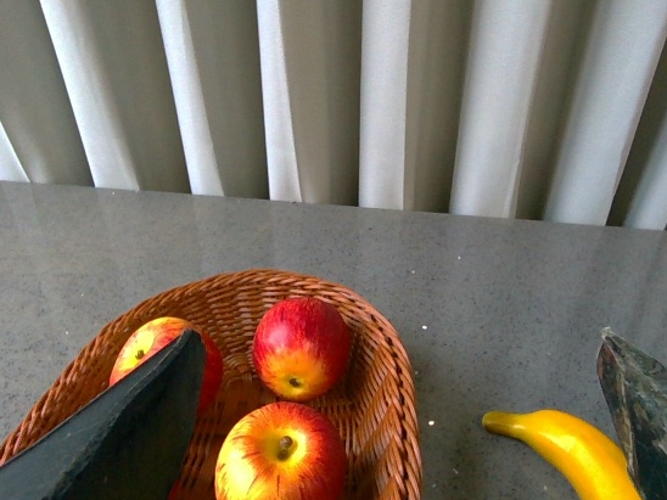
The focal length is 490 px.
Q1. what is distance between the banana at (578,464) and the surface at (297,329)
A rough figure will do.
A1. 21 centimeters

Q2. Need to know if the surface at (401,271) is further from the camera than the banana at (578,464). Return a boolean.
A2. true

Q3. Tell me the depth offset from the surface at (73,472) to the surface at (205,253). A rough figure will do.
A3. 52 centimeters

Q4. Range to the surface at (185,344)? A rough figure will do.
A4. 9 centimeters

